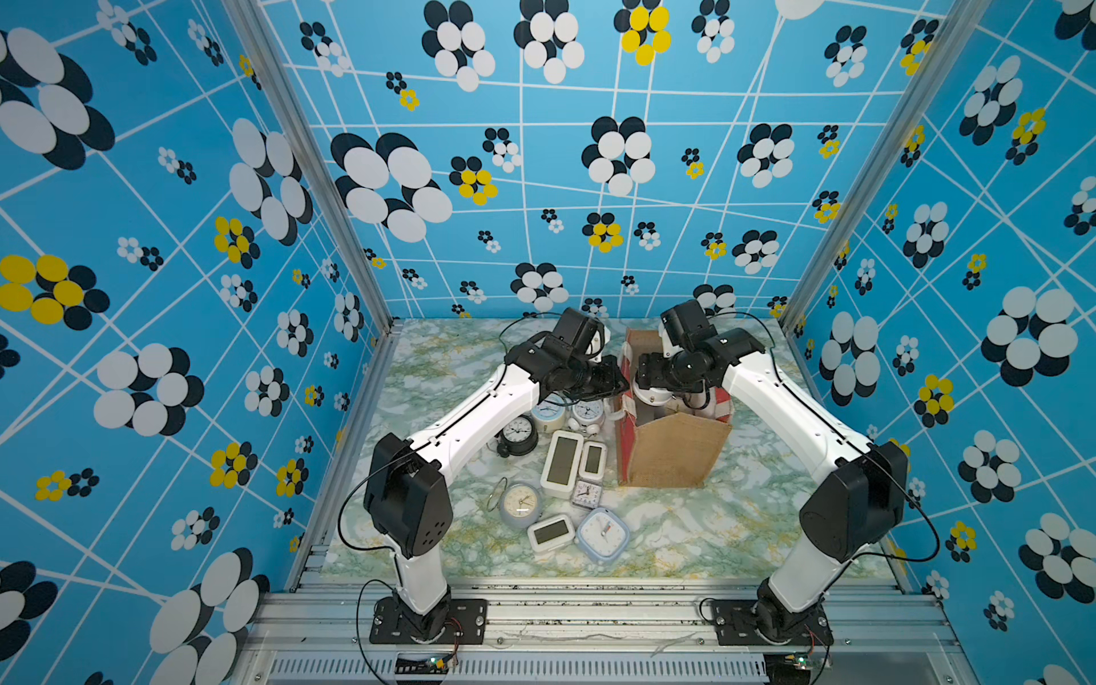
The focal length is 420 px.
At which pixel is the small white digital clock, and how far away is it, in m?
(592, 466), 0.916 m
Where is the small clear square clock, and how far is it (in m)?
(585, 494), 0.881 m
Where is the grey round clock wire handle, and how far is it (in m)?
(519, 503), 0.847 m
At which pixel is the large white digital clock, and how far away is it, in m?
(560, 475), 0.891 m
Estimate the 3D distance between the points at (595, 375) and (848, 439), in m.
0.36
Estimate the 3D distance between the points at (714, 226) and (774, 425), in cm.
65.6
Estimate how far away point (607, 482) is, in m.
0.92
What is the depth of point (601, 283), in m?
1.17
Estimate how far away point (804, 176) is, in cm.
93.0
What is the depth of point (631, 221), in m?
1.03
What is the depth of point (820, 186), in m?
0.95
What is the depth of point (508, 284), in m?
1.18
